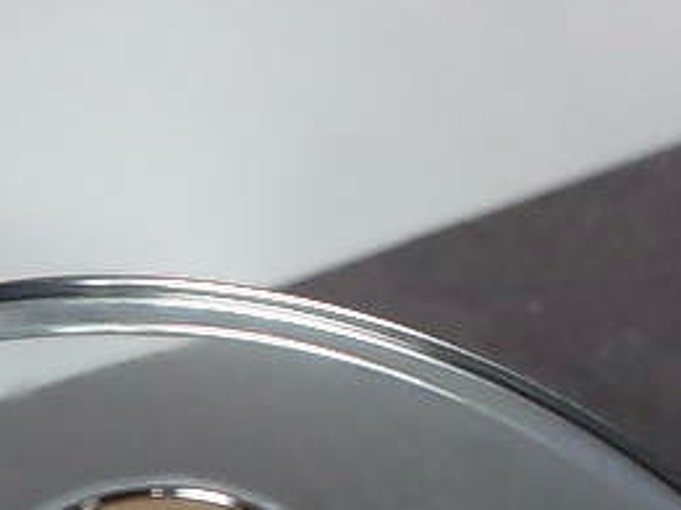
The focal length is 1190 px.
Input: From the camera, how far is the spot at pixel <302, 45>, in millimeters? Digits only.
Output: 825
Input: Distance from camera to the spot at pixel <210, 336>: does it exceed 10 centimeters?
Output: yes
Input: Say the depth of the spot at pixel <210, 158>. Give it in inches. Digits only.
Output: 32.8
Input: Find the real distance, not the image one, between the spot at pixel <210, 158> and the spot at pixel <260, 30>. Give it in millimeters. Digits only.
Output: 93
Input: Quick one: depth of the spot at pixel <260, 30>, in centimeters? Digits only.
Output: 80.6
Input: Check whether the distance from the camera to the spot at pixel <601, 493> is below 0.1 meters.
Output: no
